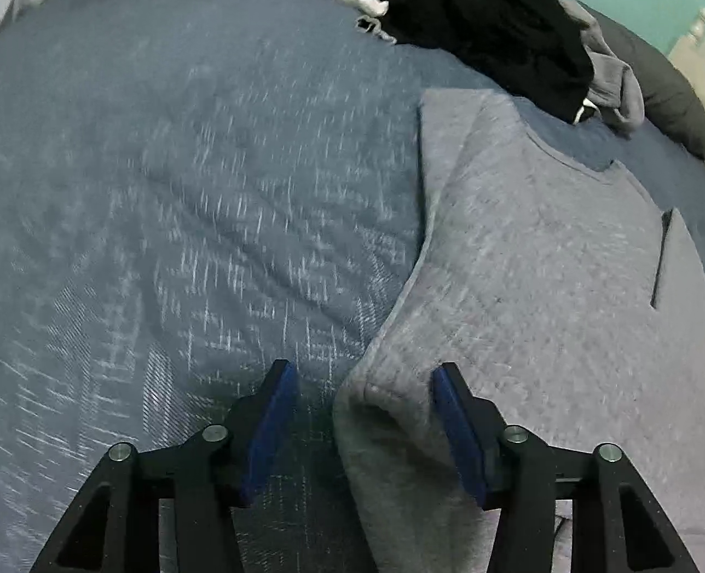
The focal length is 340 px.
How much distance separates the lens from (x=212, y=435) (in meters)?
0.075

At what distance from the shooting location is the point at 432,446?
0.107m

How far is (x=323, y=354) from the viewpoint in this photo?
13.0 centimetres

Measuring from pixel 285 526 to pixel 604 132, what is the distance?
60.4 cm

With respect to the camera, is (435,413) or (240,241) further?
(240,241)

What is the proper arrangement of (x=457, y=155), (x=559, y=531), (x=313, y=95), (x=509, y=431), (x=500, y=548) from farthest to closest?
1. (x=313, y=95)
2. (x=457, y=155)
3. (x=559, y=531)
4. (x=509, y=431)
5. (x=500, y=548)

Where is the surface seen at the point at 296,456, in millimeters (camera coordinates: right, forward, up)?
(-20, 110, -61)

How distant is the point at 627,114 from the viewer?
365 millimetres

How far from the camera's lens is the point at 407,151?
0.201 m

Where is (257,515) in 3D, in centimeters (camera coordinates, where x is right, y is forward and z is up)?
(-3.4, 9.6, -8.1)

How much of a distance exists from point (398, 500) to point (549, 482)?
64 mm

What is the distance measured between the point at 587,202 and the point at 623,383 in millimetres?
152

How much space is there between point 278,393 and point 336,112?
0.185 meters

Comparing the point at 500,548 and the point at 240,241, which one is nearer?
the point at 500,548

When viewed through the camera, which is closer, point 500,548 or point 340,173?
point 500,548

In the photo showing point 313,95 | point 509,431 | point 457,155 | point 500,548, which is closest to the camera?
point 500,548

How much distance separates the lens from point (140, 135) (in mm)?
161

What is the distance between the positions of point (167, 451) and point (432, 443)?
0.085 m

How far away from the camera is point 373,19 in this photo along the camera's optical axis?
29.6cm

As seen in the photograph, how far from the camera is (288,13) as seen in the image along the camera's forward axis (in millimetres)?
292

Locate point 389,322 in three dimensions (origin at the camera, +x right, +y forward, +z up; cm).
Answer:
(1.4, 13.1, -1.4)

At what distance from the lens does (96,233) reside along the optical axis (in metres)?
0.127

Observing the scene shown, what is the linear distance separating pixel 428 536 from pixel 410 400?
0.054 metres
